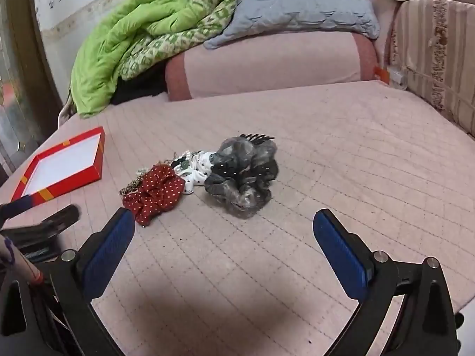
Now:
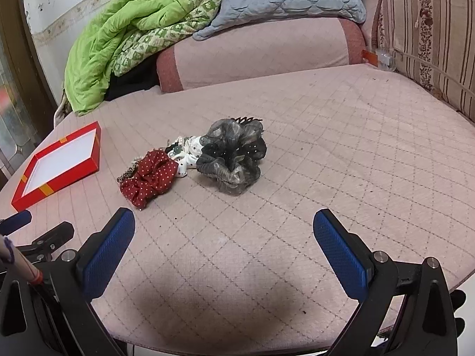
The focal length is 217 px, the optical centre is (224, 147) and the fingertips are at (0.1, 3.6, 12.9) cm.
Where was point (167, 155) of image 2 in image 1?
[174, 171]
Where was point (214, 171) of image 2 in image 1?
[223, 193]
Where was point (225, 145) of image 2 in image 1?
[237, 165]
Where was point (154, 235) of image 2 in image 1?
[157, 255]
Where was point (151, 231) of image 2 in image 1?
[154, 250]
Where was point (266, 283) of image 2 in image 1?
[274, 313]
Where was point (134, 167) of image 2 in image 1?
[138, 181]
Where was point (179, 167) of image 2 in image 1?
[185, 184]
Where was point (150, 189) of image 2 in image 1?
[154, 206]
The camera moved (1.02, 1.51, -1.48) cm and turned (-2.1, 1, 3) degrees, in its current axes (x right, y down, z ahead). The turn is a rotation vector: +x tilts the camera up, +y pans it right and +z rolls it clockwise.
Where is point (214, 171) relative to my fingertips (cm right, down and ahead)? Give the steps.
Same point in image 1: (223, 193)
Lens distortion: small
Without the rotation = (223, 193) rotated by (2.1, -1, -3) degrees = (221, 185)
Disparity in y = 185 - 171 = 14 px
Pixels from centre = 185 - 147 = 38 px
Depth = (focal length * move down - pixels from centre * move ahead) / disparity = (217 * 1.51 - 38 * (-1.48)) / 14 = (327.67 - (-56.24)) / 14 = 383.91 / 14 = 27.4 cm
Right of the camera = (x - centre x) * depth / focal length = (214 - 224) * 27.4 / 217 = -1.3 cm
Down from the camera = (y - centre y) * depth / focal length = (171 - 147) * 27.4 / 217 = 3.0 cm
Offset = (right, down, depth) - fingertips = (-1.3, 3.0, 27.4) - (0.1, 3.6, 12.9) = (-1.4, -0.6, 14.5) cm
Between the fingers? no
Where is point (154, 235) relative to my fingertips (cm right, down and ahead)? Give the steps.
Same point in image 1: (157, 255)
Lens distortion: too large to triangulate
Estimated depth ≈ 24.4 cm
Right of the camera ≈ -8.7 cm
Down from the camera ≈ 10.9 cm
Offset = (right, down, depth) - fingertips = (-8.7, 10.9, 24.4) - (0.1, 3.6, 12.9) = (-8.8, 7.3, 11.5) cm
Between the fingers? no
